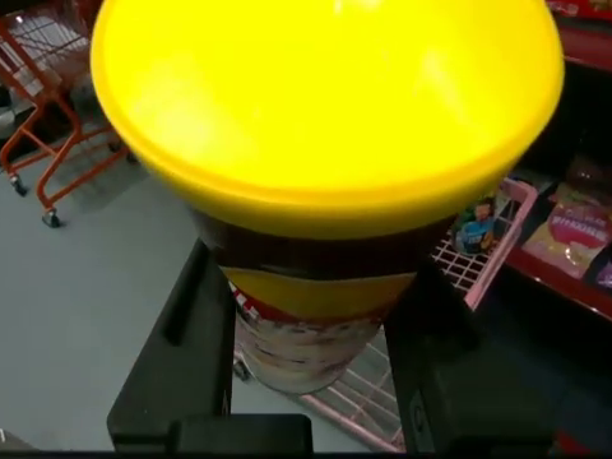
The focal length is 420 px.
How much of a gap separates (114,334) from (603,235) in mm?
1360

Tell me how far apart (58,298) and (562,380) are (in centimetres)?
161.7

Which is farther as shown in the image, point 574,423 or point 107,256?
point 107,256

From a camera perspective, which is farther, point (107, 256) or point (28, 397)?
point (107, 256)

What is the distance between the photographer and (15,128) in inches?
79.45

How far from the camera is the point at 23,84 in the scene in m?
1.625

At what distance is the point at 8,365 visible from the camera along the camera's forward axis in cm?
130.1

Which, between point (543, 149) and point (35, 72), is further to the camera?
point (35, 72)

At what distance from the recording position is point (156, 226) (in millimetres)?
1677

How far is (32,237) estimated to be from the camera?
172.1 centimetres

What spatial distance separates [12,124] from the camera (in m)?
1.999

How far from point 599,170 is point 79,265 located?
167.7cm

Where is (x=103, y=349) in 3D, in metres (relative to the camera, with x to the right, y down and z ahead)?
(-0.665, 0.397, 1.309)

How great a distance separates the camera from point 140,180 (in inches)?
73.87

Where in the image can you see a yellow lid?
(327, 166)

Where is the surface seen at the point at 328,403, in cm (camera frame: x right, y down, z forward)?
(5.9, 47.5, 113.3)

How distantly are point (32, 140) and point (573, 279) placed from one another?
7.494ft

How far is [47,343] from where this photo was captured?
53.02 inches
